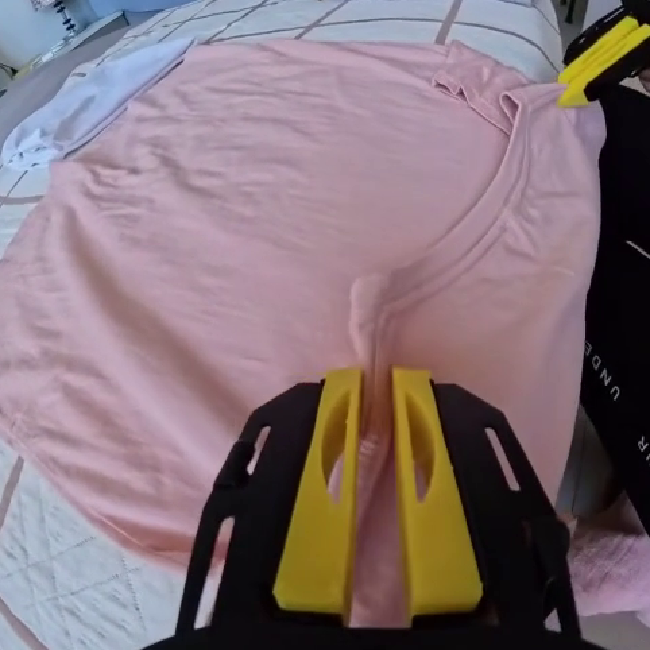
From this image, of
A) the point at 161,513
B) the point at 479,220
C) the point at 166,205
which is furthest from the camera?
the point at 166,205

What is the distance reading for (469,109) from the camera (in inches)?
10.97

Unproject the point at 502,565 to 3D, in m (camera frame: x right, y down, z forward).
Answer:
(0.033, 0.044, 0.056)

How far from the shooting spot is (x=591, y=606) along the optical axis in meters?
0.273

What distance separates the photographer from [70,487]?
0.622ft

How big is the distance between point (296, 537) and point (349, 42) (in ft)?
1.604

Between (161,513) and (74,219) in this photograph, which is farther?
(74,219)

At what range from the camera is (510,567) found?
56mm

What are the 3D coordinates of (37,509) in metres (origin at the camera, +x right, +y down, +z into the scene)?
(-0.193, 0.110, 0.189)

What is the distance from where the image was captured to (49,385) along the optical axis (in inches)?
9.15

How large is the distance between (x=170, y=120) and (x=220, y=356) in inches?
12.64

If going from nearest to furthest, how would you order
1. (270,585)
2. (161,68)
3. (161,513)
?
(270,585) < (161,513) < (161,68)

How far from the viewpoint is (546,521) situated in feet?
0.208

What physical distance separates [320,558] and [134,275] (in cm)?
25.1

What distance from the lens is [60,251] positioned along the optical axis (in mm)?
309

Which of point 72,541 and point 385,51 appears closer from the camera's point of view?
point 72,541

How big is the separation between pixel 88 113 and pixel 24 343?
36.8 cm

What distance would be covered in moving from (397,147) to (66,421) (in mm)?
298

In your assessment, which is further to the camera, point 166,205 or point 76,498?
point 166,205

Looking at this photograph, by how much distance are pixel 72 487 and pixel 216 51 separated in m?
0.570

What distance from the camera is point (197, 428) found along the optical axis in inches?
7.37

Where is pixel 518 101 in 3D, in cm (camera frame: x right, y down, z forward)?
(14.9, -18.6, 25.5)

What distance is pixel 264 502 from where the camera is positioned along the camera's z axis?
0.075 m
